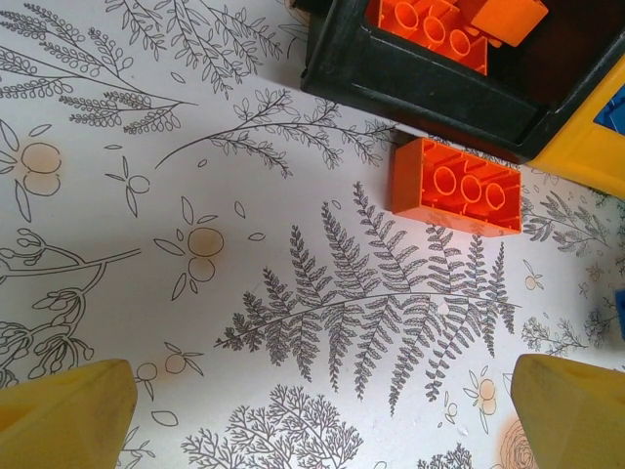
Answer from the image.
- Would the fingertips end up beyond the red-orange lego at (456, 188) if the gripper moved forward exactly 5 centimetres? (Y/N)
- N
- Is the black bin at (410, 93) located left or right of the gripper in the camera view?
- right
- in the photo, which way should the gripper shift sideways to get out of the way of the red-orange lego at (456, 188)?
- left
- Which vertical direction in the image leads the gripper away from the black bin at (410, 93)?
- down
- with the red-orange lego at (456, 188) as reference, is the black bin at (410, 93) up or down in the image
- up
